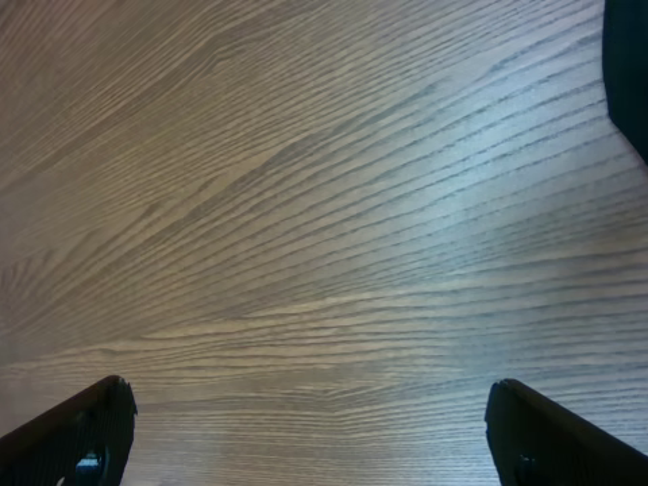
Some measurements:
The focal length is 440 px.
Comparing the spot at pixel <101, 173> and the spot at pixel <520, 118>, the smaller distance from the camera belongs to the spot at pixel <520, 118>.
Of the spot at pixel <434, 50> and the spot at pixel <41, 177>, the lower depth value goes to the spot at pixel <434, 50>.
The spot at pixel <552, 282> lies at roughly 0.267 m from the camera.
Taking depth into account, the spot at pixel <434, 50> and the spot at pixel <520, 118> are 0.067 m apart.
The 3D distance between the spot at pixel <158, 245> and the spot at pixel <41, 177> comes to 0.186 m.
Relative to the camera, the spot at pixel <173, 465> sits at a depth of 0.461 m.
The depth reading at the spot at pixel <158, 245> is 0.410 m.
